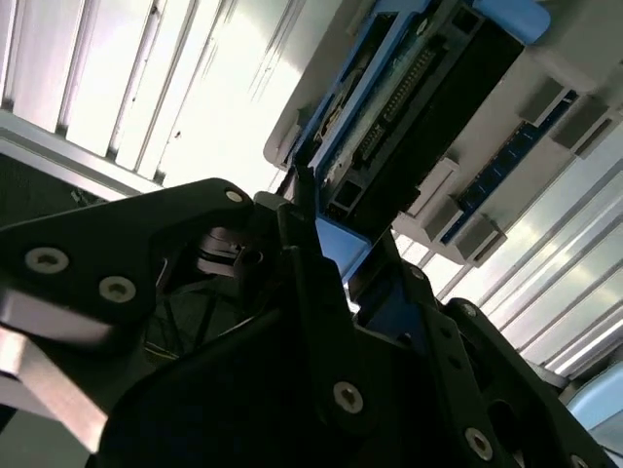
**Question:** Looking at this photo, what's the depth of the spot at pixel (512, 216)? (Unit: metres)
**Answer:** Approximately 0.325 m.

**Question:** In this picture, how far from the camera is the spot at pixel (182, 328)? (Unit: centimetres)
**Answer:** It's about 143.1 cm away.

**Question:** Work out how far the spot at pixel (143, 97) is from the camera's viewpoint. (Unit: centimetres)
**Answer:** Depth: 28.6 cm.

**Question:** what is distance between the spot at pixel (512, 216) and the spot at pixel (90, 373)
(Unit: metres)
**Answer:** It comes to 0.337 m.

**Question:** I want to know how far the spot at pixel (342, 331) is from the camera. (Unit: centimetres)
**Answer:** Roughly 7.6 cm.

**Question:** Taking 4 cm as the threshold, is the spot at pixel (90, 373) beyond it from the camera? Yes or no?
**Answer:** Yes.

